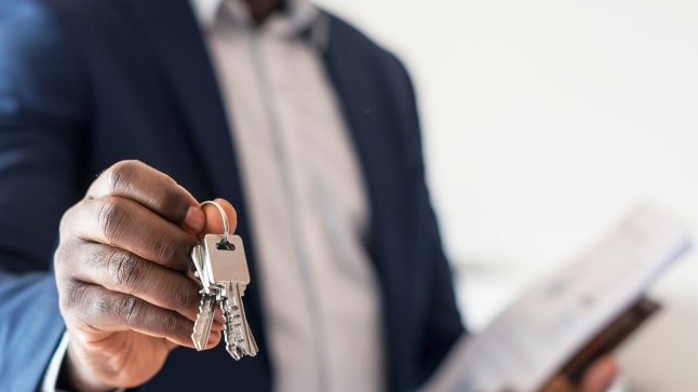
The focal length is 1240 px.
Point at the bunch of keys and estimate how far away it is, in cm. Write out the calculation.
Pixel: (223, 289)
Opposite edges: (214, 202), (233, 359)
Apparent span = sqrt((233 - 214)**2 + (359 - 202)**2) = 158 px
Physical span ~ 6.2 cm
Distance = focal length * physical span / apparent span = 1240 * 6.2 / 158 = 48.7 cm
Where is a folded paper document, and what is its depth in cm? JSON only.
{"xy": [548, 332], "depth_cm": 124.2}
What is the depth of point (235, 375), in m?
0.838
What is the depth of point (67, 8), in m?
0.655
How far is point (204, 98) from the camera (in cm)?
69.8
